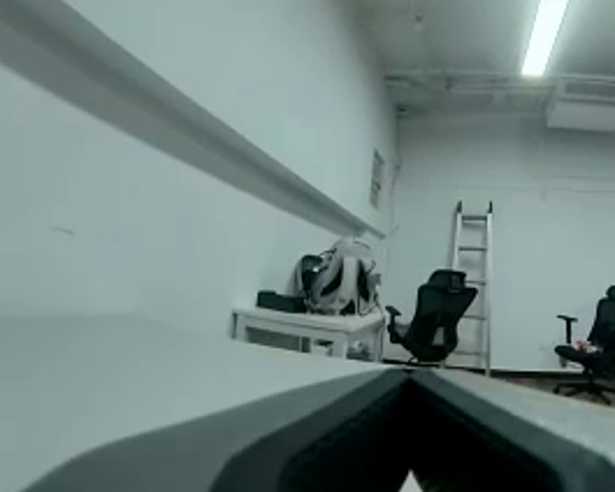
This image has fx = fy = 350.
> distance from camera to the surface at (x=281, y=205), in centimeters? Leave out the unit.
195.7
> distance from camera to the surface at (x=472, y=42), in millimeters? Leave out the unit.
2616
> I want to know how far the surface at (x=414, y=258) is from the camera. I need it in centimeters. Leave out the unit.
346.1
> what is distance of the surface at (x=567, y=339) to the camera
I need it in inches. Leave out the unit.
96.0
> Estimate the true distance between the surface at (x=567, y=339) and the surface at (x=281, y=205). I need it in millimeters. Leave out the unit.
2584
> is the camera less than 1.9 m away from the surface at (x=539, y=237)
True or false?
False
